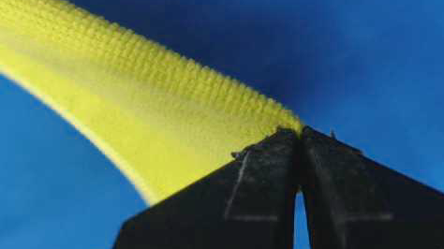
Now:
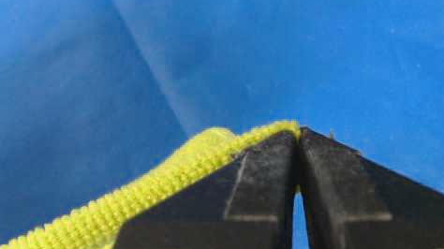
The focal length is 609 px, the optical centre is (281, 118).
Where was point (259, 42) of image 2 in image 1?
out of view
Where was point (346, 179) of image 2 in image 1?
on the gripper
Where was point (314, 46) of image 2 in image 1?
out of view
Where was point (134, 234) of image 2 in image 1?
on the gripper
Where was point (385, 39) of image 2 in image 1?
out of view
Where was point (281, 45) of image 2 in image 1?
out of view
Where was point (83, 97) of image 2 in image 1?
out of view
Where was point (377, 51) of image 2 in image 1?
out of view
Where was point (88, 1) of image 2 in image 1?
out of view
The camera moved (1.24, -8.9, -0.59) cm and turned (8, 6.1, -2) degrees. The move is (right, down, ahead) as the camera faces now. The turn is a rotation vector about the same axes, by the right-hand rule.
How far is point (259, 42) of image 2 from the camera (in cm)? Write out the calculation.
Same point in image 1: out of view, so can't triangulate
Estimated depth ≈ 34.2 cm
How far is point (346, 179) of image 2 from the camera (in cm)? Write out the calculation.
Same point in image 1: it moves with the camera, so can't triangulate
Estimated depth ≈ 10.7 cm
